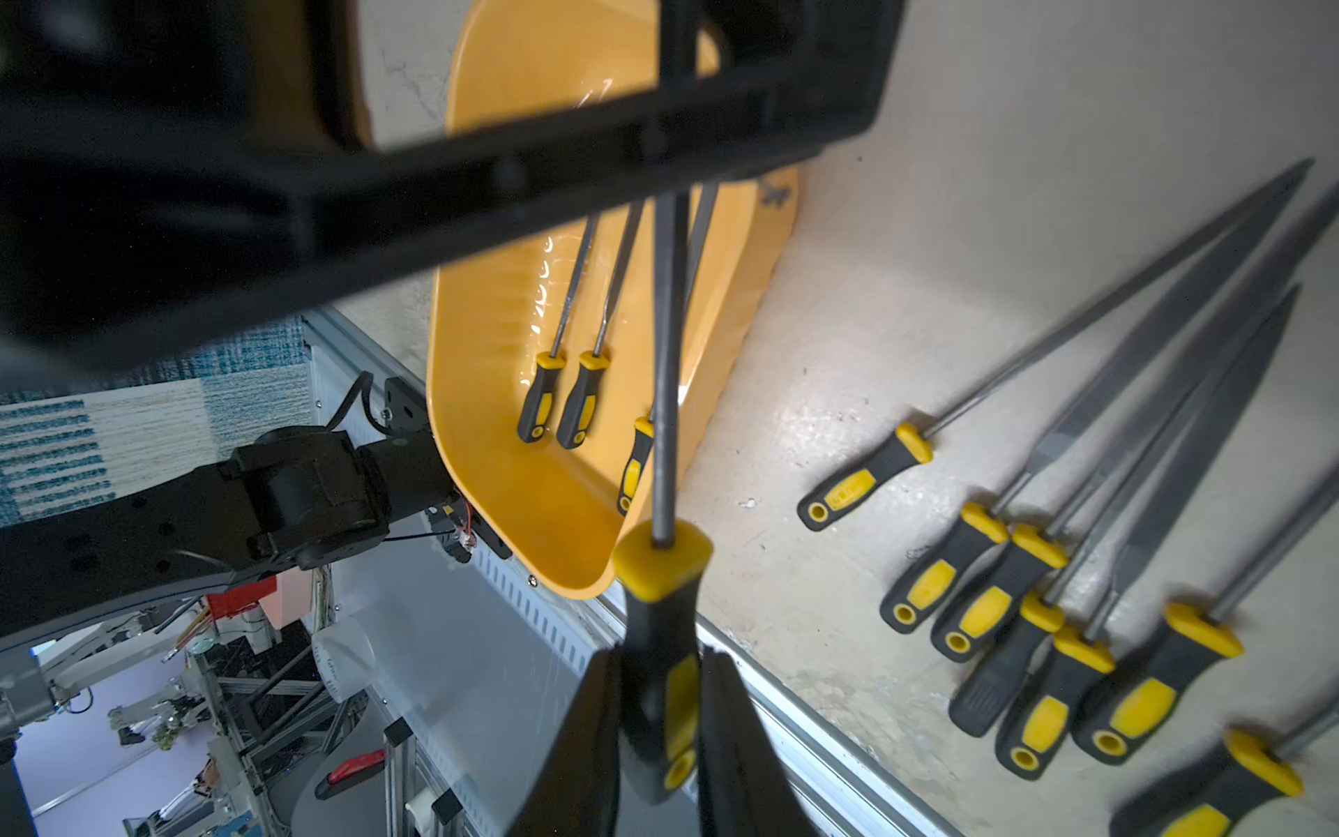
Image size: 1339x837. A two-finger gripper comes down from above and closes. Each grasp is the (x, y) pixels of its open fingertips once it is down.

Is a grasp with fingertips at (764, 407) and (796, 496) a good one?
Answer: No

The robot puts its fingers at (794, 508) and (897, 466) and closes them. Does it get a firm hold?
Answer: No

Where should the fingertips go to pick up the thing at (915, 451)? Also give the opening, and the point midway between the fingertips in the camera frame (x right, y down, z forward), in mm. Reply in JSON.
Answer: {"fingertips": [[856, 423], [916, 498]], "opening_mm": 36, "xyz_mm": [93, 17, 195]}

